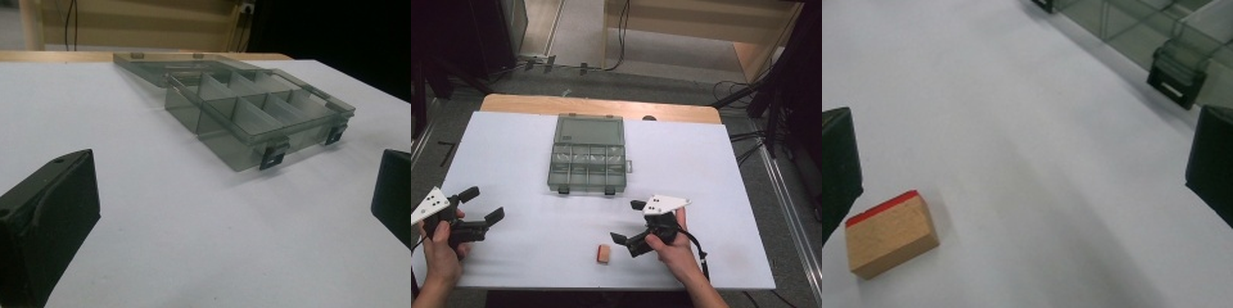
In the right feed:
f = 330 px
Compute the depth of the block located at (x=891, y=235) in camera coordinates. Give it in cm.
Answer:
14.0 centimetres
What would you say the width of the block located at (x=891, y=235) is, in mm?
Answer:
37 millimetres
